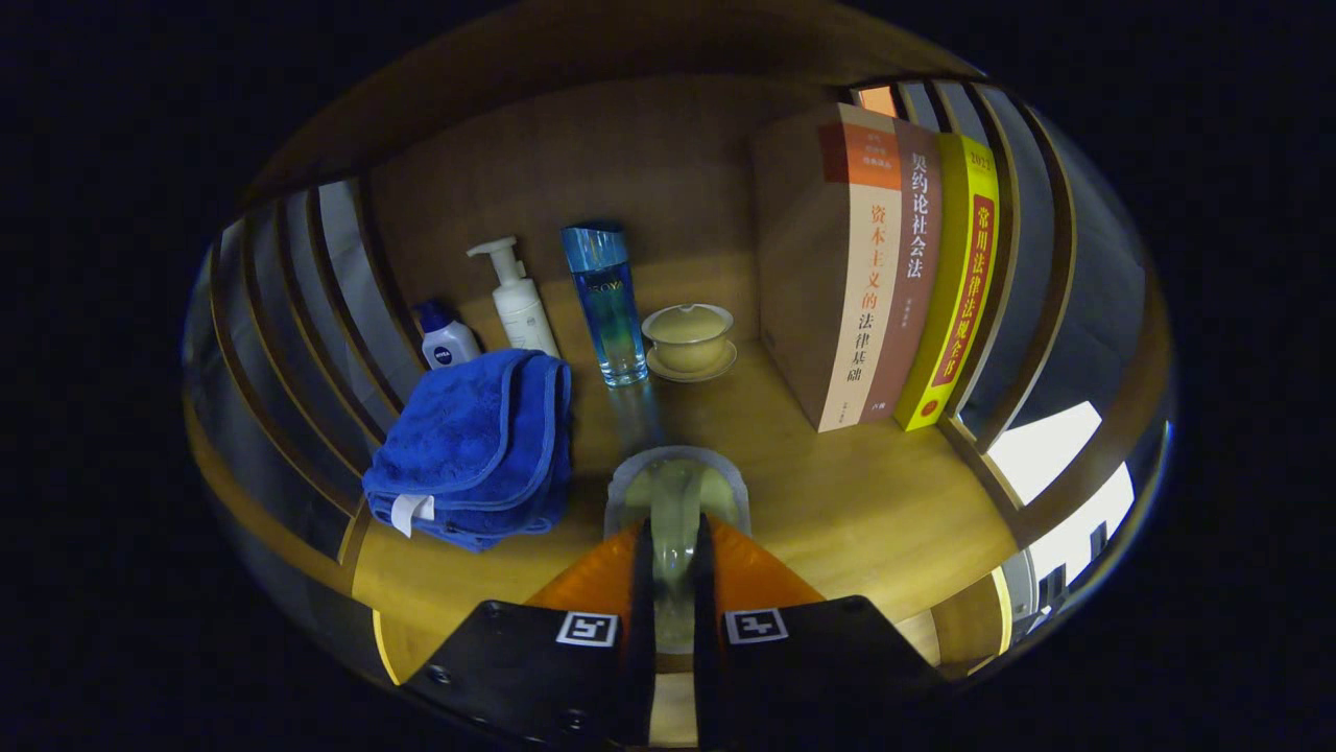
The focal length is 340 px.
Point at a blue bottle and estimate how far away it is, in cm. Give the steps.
Position in the image: (607, 305)
Edge pixels: (583, 309), (634, 298)
Apparent span = sqrt((634 - 583)^2 + (309 - 298)^2) = 52 px
True span ≈ 5.0 cm
Distance from the camera = focal length * true span / apparent span = 340 * 5.0 / 52 = 32.7 cm
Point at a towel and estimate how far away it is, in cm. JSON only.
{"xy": [475, 444], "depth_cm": 20.1}
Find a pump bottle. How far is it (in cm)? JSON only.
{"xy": [518, 301], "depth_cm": 31.2}
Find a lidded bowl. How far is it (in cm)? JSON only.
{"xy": [688, 341], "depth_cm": 30.5}
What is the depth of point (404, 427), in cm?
22.1
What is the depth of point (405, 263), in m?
0.286
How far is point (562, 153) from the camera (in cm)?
24.3
